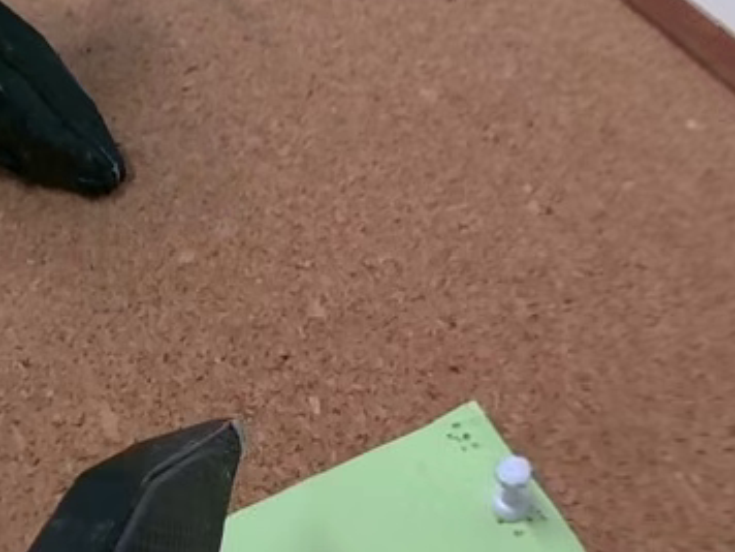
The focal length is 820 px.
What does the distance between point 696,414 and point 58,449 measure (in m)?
0.13

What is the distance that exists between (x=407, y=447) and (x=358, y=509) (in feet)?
0.05

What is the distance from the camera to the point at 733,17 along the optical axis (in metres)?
0.27

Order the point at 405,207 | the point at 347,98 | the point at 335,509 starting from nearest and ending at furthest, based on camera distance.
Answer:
the point at 335,509 → the point at 405,207 → the point at 347,98

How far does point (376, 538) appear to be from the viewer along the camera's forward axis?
14.3 centimetres

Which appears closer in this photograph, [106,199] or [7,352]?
[7,352]

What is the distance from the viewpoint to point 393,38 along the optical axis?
0.26m

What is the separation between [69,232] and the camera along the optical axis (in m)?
0.20

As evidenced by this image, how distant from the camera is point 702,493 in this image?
0.476ft

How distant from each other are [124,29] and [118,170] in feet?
0.24

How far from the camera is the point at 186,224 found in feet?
0.66

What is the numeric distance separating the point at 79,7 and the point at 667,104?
18.4 cm

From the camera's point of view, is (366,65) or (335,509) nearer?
(335,509)

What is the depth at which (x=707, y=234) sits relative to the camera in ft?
0.63

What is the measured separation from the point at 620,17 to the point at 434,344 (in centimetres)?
14.5

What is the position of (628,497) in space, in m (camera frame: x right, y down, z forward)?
(0.049, 0.041, 0.145)

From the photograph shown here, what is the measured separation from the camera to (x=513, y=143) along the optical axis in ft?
0.72

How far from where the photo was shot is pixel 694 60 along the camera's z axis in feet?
0.79

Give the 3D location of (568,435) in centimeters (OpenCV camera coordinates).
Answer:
(4.0, 3.2, 15.6)

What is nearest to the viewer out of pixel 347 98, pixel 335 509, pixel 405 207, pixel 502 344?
pixel 335 509

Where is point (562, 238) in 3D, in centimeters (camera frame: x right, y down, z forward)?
(4.7, -0.9, 19.3)

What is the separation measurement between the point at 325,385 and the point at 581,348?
0.180ft
